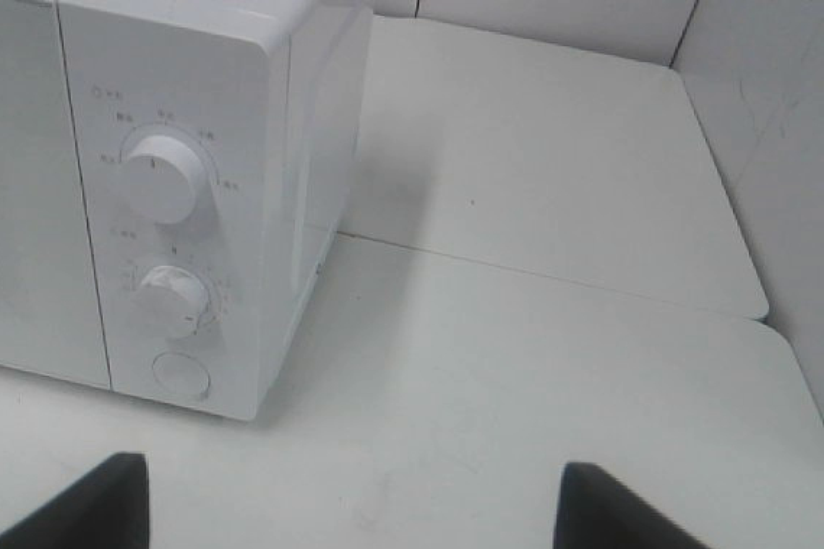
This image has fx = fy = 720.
Tool tip up/down in camera frame to the timer knob located at (164, 174): up
side shift to align with the round button located at (179, 374): left by 10.2 cm
the timer knob located at (164, 174) horizontal offset from tool tip: left by 8.3 cm
depth to the timer knob located at (164, 174): 32.1 cm
fingers to the round button located at (179, 374) forward along the approach axis: 28.9 cm
